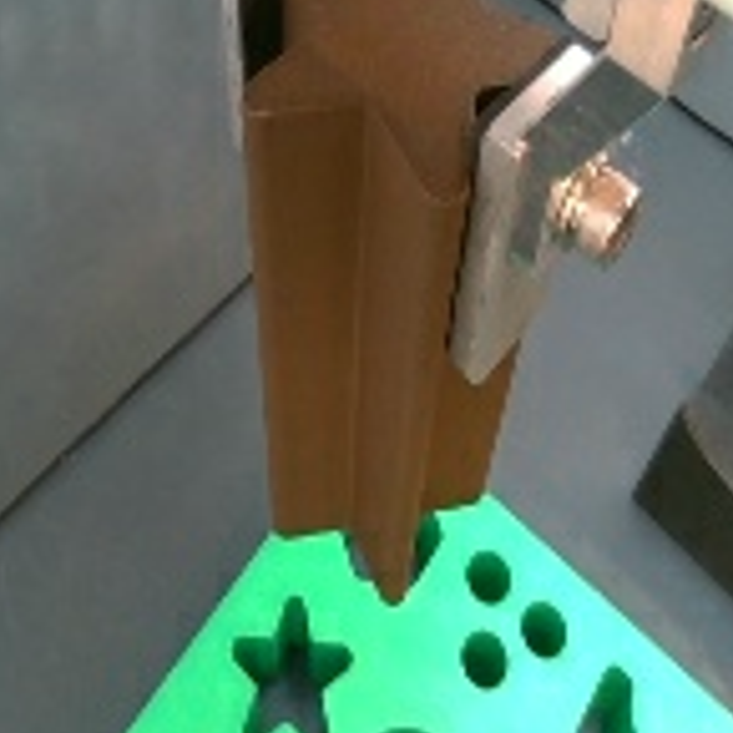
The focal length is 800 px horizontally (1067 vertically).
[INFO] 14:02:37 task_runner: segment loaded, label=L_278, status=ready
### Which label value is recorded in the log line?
The label is L_278.

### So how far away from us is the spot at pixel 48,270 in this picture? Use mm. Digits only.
446

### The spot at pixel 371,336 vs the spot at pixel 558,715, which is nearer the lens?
spot at pixel 371,336

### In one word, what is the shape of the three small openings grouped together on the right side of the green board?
Round

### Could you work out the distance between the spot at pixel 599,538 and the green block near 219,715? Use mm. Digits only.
232

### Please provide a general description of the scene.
A brown, star-profiled piece is held upright beside a metal bracket fitted with a bolt. Beneath it lies a bright green board with several cut-out openings, resting on a grey surface. Other grey and dark objects are partly visible around the edges.

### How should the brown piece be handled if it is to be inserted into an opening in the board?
Keep it upright and rotate it until its points align with a matching opening before lowering it gently.

